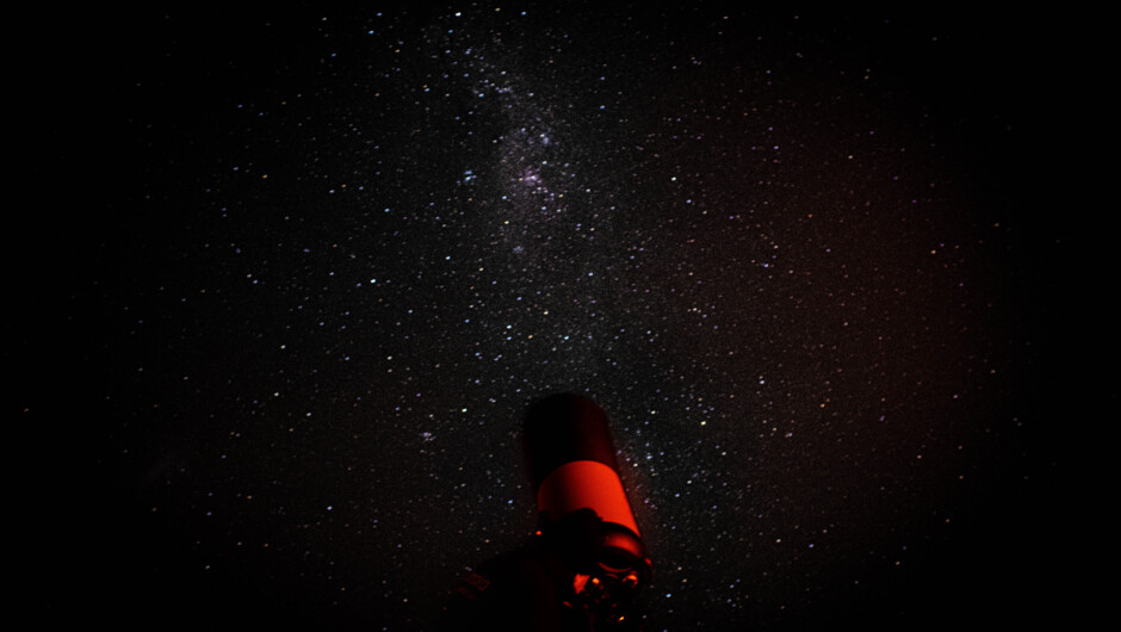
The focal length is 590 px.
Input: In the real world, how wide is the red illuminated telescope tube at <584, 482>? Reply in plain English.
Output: 0.2m wide.
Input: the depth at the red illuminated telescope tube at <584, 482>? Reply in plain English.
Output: Roughly 1.4m from the viewpoint.
